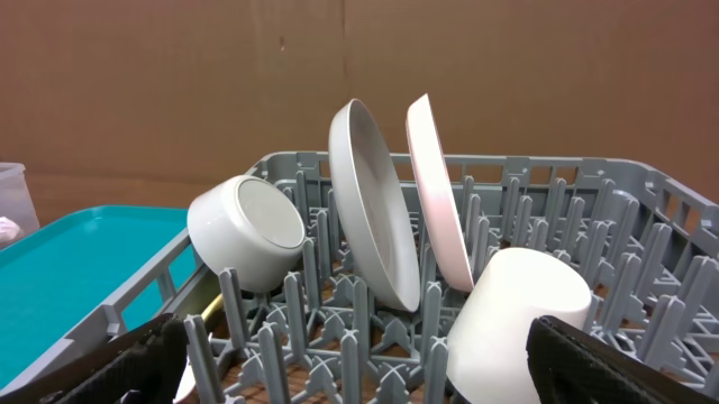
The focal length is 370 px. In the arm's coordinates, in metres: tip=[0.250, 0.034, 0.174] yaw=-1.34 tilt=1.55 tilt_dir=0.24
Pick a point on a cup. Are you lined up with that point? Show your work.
Cup: pixel (245, 226)
Spot straight below the gripper: below the picture
Error right in the picture ≈ -0.096 m
Error up in the picture ≈ 0.193 m
Picture right, in the arm's axes = (cos(yaw), sin(yaw)) = (cos(-1.34), sin(-1.34)) = (0.229, -0.973)
Picture up, in the arm's axes = (-sin(yaw), cos(yaw)) = (0.973, 0.229)
Move = error right × picture right + error up × picture up = -0.096 × (0.229, -0.973) + 0.193 × (0.973, 0.229) = (0.166, 0.138) m
New position = tip + move = (0.250, 0.034) + (0.166, 0.138) = (0.416, 0.172) m
Length of the move = √(0.166² + 0.138²) = 0.216 m
Lined up (within 0.02 m)? 0.216 ≥ 0.02, so no
